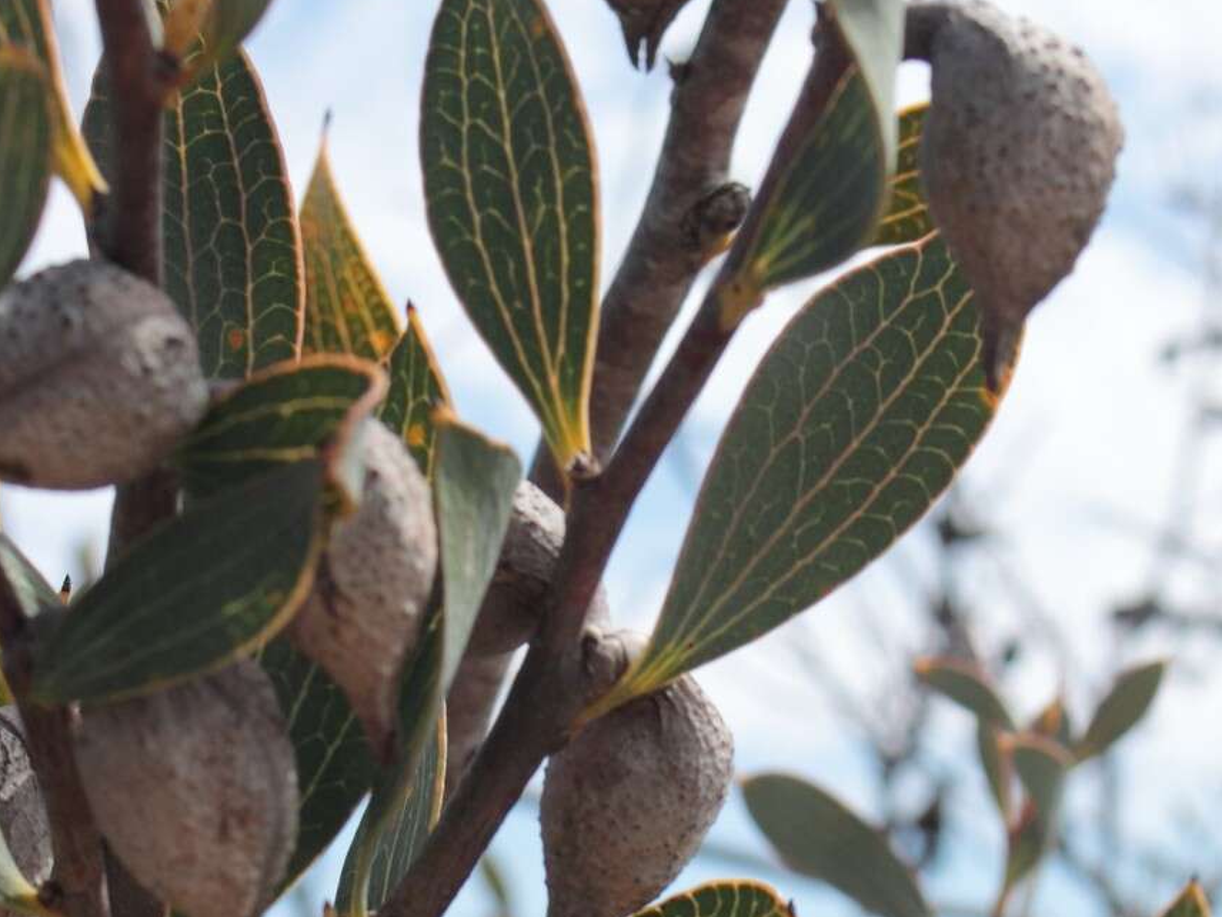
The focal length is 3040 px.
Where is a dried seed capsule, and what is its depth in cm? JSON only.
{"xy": [1011, 156], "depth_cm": 21.8}
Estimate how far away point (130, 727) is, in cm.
20.5
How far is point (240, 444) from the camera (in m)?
0.21
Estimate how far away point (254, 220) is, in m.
0.25
